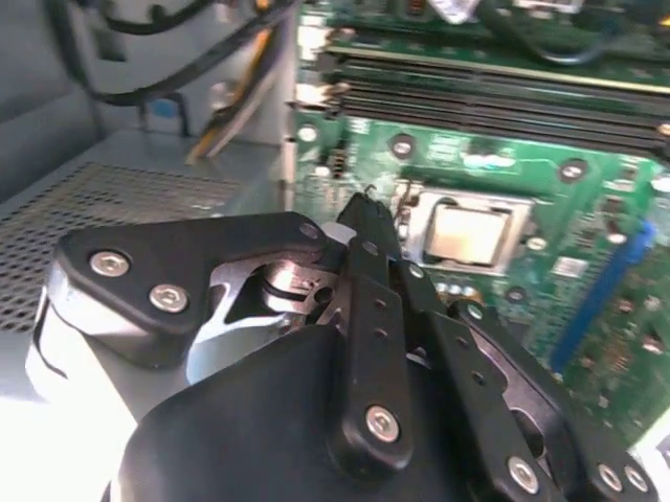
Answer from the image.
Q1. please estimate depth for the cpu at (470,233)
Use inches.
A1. The depth is 8.0 in.

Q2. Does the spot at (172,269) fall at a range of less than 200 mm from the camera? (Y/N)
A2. Y

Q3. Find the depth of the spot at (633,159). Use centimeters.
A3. Its depth is about 17.6 cm.

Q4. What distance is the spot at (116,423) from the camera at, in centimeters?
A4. It's roughly 6.5 cm from the lens.

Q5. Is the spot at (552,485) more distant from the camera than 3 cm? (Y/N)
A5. Y

